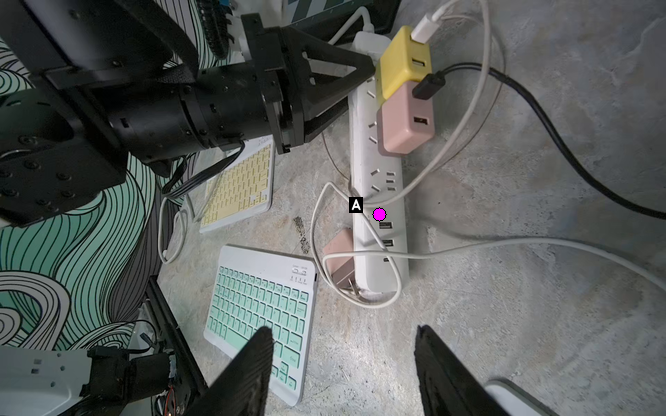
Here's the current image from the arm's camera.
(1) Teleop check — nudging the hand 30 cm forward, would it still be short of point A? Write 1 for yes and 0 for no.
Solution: 0
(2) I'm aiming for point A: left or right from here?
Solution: right
